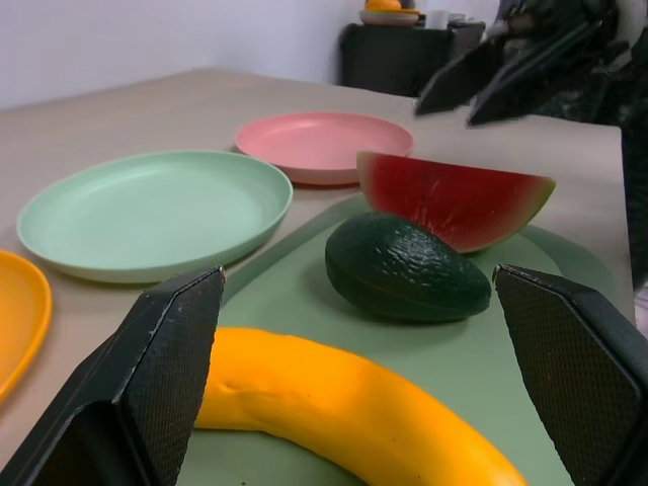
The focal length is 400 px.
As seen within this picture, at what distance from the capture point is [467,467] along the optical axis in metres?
0.12

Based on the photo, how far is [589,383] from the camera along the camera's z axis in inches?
2.59

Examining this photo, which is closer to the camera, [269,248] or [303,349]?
[303,349]

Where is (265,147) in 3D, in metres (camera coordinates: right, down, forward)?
(-0.067, -0.109, 0.446)

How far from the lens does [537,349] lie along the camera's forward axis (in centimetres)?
8.2

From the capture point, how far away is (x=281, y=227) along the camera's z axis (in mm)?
308

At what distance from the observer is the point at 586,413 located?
6.6 cm

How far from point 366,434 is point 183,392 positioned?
0.272ft

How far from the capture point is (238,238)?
28.9 cm

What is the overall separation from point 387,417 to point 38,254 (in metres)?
0.23

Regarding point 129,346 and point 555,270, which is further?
point 555,270

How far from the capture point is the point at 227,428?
159 millimetres

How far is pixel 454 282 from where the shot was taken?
0.20 m

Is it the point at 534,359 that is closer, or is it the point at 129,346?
the point at 129,346

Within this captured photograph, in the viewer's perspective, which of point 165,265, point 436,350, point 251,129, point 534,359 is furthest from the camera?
point 251,129

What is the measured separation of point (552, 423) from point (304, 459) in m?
0.10

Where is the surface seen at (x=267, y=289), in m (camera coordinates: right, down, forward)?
(-0.035, 0.027, 0.243)

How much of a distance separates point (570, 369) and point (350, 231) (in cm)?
14.5

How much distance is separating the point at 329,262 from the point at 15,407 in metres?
0.16

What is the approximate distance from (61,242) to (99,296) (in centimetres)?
7.4

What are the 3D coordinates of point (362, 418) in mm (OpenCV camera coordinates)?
(13, 61, 138)

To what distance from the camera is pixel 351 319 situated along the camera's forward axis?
0.22m

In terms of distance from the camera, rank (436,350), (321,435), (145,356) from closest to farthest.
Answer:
(145,356), (321,435), (436,350)
